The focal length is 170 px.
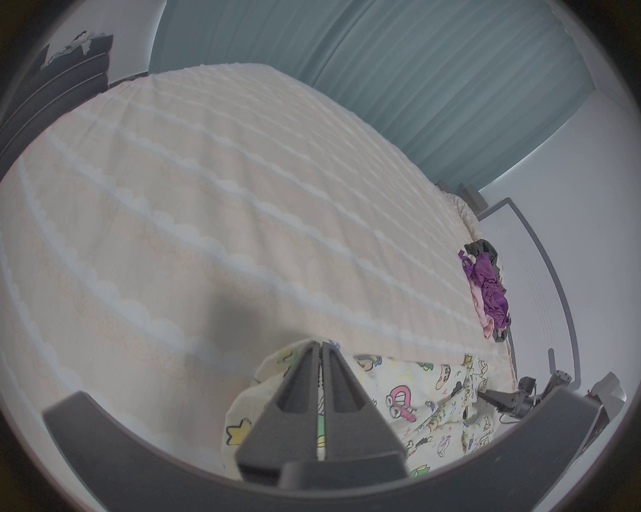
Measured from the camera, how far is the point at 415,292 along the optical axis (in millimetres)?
270

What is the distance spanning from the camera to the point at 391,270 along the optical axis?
260 millimetres

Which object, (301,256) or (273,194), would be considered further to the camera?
(273,194)

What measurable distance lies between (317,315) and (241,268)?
0.269 ft

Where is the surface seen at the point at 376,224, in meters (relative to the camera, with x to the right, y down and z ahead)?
(0.101, -0.057, 0.298)

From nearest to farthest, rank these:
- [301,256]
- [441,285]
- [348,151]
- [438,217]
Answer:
[301,256] < [441,285] < [348,151] < [438,217]

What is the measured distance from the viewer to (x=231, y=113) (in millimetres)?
245

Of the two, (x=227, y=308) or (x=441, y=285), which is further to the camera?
(x=441, y=285)

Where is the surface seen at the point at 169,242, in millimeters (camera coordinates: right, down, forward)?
(-126, -11, 117)

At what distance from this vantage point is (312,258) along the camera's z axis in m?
0.189

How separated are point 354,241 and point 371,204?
130mm

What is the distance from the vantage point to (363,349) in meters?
0.168

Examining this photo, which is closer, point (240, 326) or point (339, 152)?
point (240, 326)

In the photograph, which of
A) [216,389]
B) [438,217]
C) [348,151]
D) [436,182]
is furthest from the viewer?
[436,182]

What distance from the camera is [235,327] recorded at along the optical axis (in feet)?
0.391

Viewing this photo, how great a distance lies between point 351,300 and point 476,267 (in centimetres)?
65.0

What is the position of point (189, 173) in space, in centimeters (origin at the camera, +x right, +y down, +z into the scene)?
(-14.4, -9.2, 15.3)

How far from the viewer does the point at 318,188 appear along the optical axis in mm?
257

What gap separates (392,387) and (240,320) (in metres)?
0.170

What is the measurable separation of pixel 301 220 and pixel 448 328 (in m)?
0.346

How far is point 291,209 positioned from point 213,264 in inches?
4.46

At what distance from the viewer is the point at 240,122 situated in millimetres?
243

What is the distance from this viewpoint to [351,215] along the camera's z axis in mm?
269
